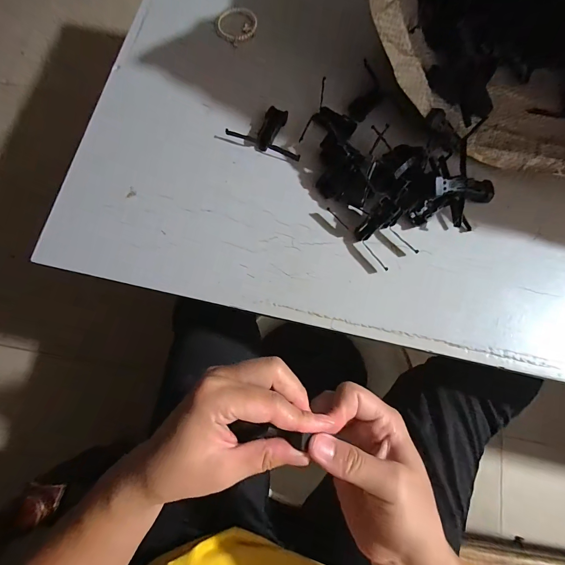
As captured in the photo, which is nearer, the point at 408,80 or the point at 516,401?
the point at 408,80

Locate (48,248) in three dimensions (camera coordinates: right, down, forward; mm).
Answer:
(-236, -35, 329)

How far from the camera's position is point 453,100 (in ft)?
1.135

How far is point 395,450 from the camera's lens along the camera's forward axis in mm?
214

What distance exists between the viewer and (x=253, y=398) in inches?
7.63

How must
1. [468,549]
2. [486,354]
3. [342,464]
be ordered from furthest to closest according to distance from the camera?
[468,549]
[486,354]
[342,464]

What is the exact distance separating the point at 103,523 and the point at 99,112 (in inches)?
15.38

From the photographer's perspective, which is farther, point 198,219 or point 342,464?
point 198,219

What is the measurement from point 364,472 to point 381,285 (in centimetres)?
17.2

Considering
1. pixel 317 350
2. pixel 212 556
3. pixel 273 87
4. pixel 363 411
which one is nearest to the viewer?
pixel 363 411

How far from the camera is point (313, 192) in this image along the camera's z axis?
0.337 metres

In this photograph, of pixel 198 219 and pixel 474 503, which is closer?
pixel 198 219

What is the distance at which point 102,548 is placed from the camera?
0.230 meters

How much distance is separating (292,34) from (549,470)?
1.154 meters

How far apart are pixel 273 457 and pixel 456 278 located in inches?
9.40

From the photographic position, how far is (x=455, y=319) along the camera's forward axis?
308mm

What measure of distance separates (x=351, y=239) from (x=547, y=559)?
0.598 m

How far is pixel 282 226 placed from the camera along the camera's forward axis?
33.1cm

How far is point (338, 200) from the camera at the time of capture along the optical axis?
33.2cm

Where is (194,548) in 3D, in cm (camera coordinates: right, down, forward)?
(-8.9, 27.0, 33.2)

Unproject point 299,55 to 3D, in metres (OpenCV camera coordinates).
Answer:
(0.023, -0.294, 0.413)

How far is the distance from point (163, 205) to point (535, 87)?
435mm

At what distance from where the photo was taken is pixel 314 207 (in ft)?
1.098
